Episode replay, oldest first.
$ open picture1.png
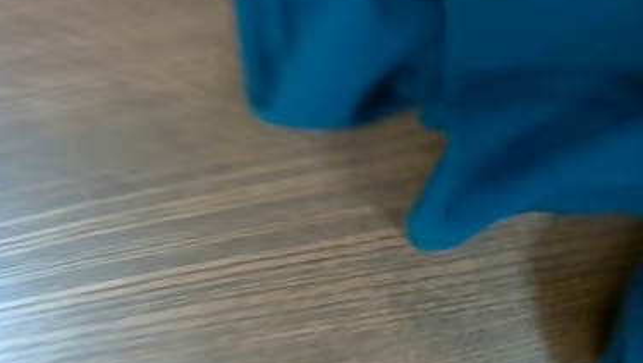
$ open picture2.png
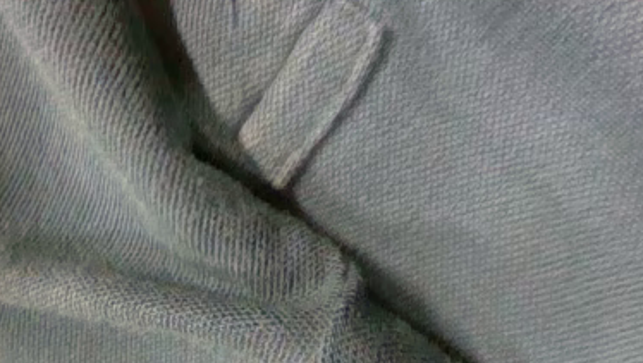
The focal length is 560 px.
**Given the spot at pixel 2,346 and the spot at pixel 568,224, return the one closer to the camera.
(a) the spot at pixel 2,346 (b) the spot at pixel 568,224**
(b)

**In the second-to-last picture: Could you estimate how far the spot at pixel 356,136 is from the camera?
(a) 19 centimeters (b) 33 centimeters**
(a)

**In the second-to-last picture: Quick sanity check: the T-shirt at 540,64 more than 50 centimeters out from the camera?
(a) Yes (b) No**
(b)

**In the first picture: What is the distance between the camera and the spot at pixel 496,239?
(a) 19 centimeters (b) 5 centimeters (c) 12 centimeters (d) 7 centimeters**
(a)

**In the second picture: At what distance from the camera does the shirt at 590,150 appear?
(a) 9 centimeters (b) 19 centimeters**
(a)

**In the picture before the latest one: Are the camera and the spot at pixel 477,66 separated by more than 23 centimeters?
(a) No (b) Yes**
(a)

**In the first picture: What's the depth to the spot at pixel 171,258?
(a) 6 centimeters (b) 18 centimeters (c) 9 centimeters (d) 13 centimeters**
(b)

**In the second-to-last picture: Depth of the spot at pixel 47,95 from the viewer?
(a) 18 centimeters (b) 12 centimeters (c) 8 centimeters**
(a)

